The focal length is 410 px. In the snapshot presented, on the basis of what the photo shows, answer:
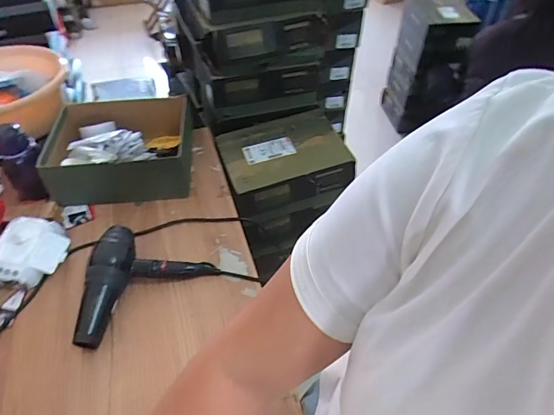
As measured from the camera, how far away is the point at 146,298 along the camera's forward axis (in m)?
0.822

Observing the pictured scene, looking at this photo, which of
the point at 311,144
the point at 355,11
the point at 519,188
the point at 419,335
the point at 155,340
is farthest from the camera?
the point at 355,11

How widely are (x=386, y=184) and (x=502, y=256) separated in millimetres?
77

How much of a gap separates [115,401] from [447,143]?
692 millimetres

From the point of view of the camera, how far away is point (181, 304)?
2.626 feet

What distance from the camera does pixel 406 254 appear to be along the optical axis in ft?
0.787

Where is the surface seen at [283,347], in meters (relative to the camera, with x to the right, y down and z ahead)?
(0.005, 0.110, 0.321)

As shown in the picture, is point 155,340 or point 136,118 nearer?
point 155,340

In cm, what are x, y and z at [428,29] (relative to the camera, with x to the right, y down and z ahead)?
(76.9, -90.6, 212.3)

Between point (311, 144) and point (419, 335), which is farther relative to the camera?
point (311, 144)

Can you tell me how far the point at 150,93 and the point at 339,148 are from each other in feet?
4.633

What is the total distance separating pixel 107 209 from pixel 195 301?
1.125 ft

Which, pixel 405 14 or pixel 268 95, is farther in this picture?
pixel 405 14

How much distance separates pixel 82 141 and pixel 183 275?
1.349ft

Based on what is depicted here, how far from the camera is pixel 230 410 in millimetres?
351

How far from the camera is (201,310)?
2.602ft

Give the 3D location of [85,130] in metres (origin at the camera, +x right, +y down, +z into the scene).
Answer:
(-0.472, -0.190, 1.008)

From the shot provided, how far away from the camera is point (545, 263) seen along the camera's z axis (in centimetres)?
19.2

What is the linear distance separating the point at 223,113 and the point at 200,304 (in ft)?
2.001

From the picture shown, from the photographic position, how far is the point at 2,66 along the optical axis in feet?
4.603

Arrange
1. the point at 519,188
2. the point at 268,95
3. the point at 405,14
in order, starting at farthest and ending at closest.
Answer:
the point at 405,14, the point at 268,95, the point at 519,188

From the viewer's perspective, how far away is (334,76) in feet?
5.096

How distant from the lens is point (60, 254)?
867mm
